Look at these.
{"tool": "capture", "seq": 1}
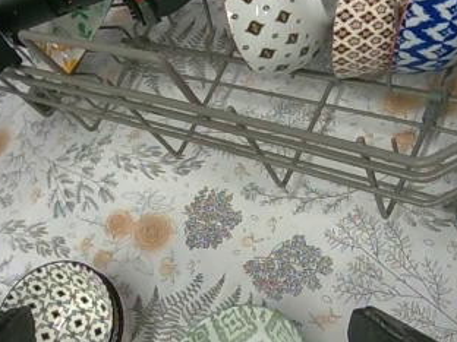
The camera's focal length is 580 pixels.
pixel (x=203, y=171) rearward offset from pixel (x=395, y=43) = 13.7 centimetres
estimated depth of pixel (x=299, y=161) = 48.7 centimetres
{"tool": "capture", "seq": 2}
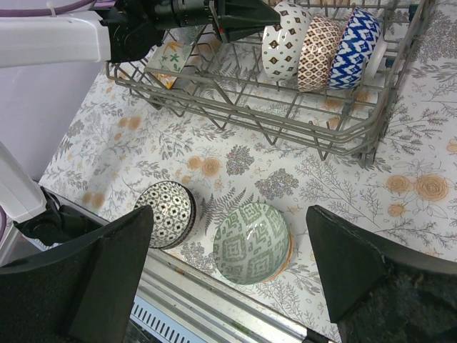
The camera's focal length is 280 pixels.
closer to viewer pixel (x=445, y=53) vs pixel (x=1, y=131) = pixel (x=445, y=53)
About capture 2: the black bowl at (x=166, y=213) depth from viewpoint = 46.7 centimetres
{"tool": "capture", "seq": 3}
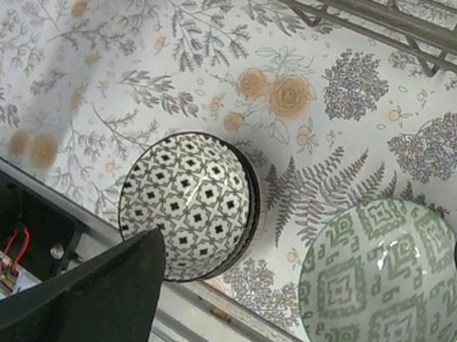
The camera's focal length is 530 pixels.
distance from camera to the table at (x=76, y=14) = 62.1 centimetres
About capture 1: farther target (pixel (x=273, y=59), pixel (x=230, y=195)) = pixel (x=230, y=195)
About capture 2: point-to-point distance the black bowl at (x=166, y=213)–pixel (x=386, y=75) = 43.2 centimetres
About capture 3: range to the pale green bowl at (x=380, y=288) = 37.4 centimetres
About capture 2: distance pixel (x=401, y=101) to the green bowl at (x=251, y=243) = 32.8 centimetres
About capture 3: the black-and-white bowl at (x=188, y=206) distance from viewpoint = 42.1 centimetres
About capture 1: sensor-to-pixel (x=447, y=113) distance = 48.6 centimetres
